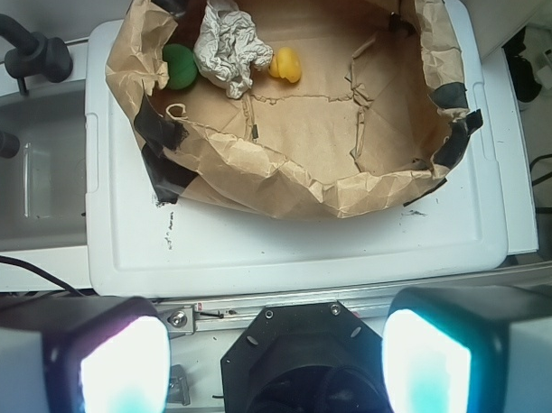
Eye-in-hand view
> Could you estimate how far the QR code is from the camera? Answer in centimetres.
I can't answer that: there isn't a QR code in the photo.
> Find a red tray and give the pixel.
The camera can't see the red tray from here.
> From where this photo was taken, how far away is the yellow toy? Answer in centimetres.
28.6 cm
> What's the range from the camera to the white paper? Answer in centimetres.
27.0 cm
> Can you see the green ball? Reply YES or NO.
YES
